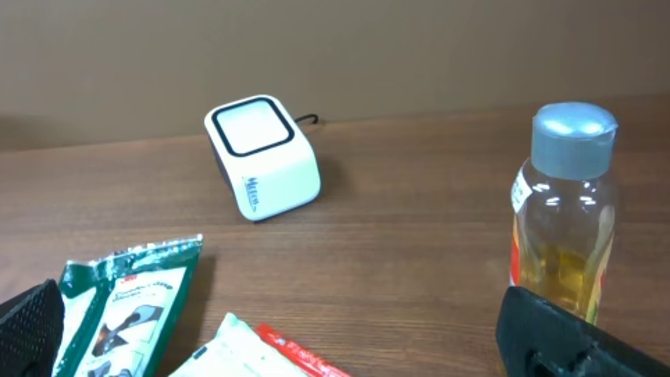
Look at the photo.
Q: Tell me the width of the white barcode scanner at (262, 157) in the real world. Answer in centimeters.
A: 9.2 cm
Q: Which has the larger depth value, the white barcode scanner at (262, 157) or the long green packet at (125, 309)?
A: the white barcode scanner
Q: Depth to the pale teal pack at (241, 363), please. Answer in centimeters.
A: 27.4 cm
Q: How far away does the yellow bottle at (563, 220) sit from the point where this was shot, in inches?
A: 8.0 in
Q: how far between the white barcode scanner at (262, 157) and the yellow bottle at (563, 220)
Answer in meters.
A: 0.281 m
